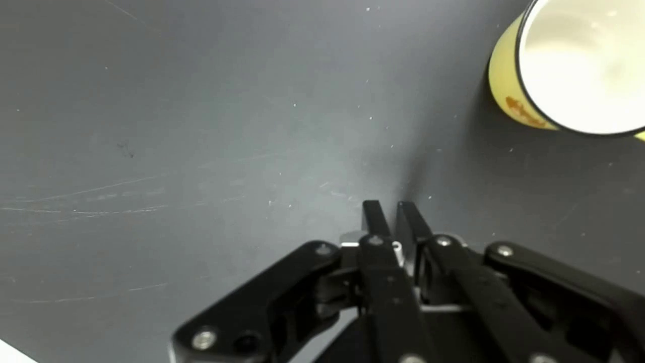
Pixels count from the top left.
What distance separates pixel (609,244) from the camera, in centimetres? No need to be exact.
29 centimetres
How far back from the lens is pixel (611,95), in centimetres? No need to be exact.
20 centimetres
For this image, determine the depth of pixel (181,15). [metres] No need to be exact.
0.32 metres
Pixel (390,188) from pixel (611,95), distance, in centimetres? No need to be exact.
16 centimetres
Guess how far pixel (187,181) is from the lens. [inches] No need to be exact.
14 inches
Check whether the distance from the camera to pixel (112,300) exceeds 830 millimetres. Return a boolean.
False
